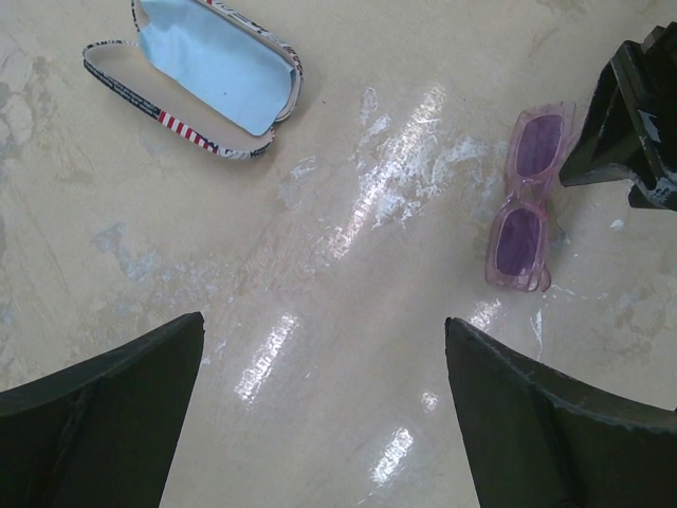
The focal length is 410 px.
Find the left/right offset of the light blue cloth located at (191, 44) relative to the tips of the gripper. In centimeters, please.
11.6 centimeters to the left.
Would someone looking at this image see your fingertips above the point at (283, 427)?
Yes.
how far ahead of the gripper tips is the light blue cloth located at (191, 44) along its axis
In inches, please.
The light blue cloth located at (191, 44): 10.8 inches.
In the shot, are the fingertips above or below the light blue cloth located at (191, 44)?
In the shot, the fingertips are below the light blue cloth located at (191, 44).
